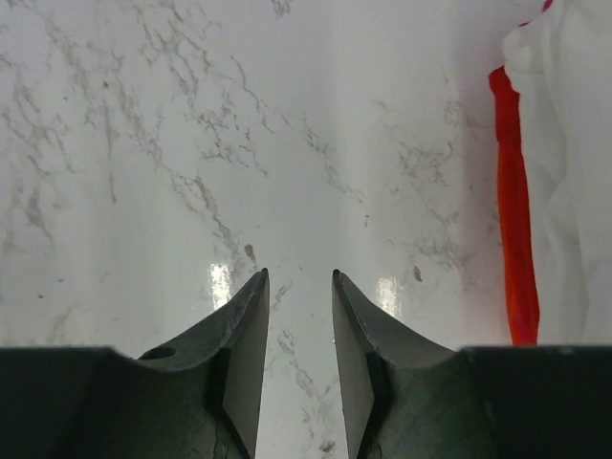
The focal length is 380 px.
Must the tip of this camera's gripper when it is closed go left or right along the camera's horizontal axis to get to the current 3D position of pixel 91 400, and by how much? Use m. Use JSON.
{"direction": "left", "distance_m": 0.017}

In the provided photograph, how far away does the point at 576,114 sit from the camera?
0.558ft

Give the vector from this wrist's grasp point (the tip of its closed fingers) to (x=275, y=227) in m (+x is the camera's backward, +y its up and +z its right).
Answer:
(-0.142, 0.023, -0.020)

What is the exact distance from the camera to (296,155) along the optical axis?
0.288m

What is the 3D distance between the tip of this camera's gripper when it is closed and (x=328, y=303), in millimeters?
144

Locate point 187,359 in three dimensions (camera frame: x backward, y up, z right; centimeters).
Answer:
(-6.9, -2.4, -2.2)

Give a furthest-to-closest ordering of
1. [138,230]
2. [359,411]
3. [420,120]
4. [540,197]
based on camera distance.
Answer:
[138,230] > [420,120] > [540,197] > [359,411]

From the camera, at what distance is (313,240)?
28.8cm

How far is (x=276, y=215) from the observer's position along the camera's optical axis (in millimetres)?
290

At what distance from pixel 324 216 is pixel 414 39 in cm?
14.8

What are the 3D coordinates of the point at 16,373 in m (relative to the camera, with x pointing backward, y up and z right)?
(-0.033, -0.013, -0.025)

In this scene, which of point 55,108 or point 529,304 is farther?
point 55,108

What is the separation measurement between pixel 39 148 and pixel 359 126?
0.265 m

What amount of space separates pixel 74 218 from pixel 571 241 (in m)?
0.344

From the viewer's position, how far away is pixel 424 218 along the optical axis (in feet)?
0.915

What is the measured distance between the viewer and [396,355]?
72mm

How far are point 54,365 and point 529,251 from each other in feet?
0.840

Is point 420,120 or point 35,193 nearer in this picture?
point 420,120

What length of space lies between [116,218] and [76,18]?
16.8 cm

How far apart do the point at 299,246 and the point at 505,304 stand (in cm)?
15.9

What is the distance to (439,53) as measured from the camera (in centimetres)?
27.6

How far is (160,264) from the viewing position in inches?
11.84

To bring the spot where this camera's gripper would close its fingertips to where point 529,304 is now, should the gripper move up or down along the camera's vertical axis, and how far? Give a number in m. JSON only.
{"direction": "down", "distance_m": 0.025}

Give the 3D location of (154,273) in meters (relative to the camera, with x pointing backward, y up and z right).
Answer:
(-0.301, -0.034, -0.121)

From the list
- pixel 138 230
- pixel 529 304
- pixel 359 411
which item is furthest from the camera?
pixel 138 230

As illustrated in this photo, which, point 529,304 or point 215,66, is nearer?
point 529,304

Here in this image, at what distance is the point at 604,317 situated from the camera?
0.509 feet
